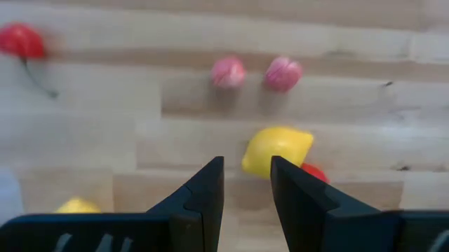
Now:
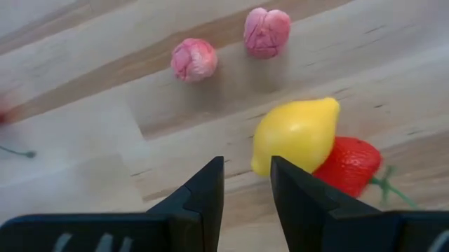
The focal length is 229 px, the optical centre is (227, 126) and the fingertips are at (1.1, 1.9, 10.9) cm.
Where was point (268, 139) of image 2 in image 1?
[260, 149]
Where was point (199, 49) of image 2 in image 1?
[237, 67]
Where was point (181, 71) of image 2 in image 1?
[218, 77]
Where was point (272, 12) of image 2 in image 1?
[293, 63]
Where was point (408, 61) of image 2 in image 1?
[361, 128]
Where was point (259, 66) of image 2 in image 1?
[268, 95]
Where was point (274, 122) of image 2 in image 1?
[267, 137]
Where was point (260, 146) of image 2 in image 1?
[253, 151]
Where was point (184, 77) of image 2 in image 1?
[217, 82]
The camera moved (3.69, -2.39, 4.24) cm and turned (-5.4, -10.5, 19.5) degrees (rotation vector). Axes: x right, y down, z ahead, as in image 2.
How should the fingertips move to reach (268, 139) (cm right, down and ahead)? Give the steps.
Same point in image 1: (260, 149)
Lens distortion: small
Without the rotation = (260, 149) rotated by (5.4, 10.5, -19.5) degrees = (306, 108)
Shift in x = 306 - 268 = 38 px
Pixels from centre = 306 - 227 = 79 px
Depth = (focal length · move right - pixels from centre · move ahead) / shift = (229 · 3.69 - 79 · 4.24) / 38 = (845.01 - 334.96) / 38 = 510.05 / 38 = 13.4 cm
Right of the camera = (x - centre x) · depth / focal length = (268 - 227) · 13.4 / 229 = 2.4 cm
Down from the camera = (y - centre y) · depth / focal length = (139 - 126) · 13.4 / 229 = 0.8 cm
Offset = (right, down, depth) - fingertips = (2.4, 0.8, 13.4) - (1.1, 1.9, 10.9) = (1.3, -1.1, 2.5) cm
Between the fingers? no
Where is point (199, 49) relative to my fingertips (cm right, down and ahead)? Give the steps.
Same point in image 1: (237, 67)
Lens distortion: small
Without the rotation = (237, 67) rotated by (5.4, 10.5, -19.5) degrees = (255, 35)
Shift in x = 255 - 199 = 56 px
Pixels from centre = 255 - 227 = 28 px
Depth = (focal length · move right - pixels from centre · move ahead) / shift = (229 · 3.69 - 28 · 4.24) / 56 = (845.01 - 118.72) / 56 = 726.29 / 56 = 13.0 cm
Right of the camera = (x - centre x) · depth / focal length = (199 - 227) · 13.0 / 229 = -1.6 cm
Down from the camera = (y - centre y) · depth / focal length = (49 - 126) · 13.0 / 229 = -4.4 cm
Offset = (right, down, depth) - fingertips = (-1.6, -4.4, 13.0) - (1.1, 1.9, 10.9) = (-2.7, -6.3, 2.1) cm
Between the fingers? no
